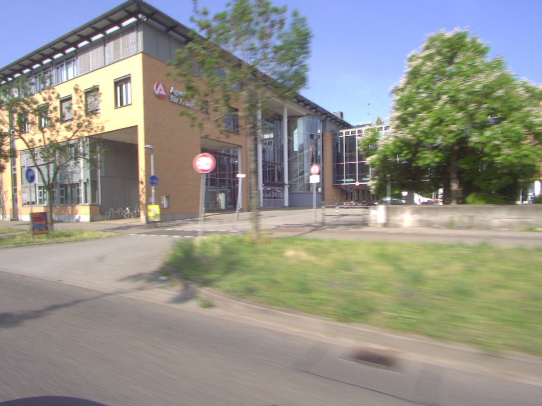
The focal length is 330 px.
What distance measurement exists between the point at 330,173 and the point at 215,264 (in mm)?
45820

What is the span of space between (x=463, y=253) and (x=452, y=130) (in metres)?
8.70

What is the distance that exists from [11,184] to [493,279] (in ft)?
134

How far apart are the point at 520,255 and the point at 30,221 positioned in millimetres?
34452

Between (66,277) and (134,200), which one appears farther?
(134,200)

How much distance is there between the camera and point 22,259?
10.1 m

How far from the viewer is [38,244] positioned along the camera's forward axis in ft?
42.5

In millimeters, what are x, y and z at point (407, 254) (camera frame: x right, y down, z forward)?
(3240, 1189, 7908)

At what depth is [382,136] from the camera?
811 inches

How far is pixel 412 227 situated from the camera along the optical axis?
13672mm

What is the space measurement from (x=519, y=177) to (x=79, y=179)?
95.7ft

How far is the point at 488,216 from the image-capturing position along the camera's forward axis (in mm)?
12320

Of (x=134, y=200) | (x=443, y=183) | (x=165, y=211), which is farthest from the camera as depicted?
(x=134, y=200)

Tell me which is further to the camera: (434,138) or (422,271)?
(434,138)

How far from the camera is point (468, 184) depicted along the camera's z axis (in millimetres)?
17997

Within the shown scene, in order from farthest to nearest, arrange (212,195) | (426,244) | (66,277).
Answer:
(212,195)
(426,244)
(66,277)

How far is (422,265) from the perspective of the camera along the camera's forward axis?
261 inches

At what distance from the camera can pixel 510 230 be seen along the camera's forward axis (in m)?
12.0

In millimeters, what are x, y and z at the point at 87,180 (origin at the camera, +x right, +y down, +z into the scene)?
(-14453, -1733, 26000)

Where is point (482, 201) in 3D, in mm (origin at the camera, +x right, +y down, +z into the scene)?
(10194, -56, 16163)

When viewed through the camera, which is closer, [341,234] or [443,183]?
[341,234]

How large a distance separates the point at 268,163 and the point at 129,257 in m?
41.7

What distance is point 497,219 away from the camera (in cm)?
1218
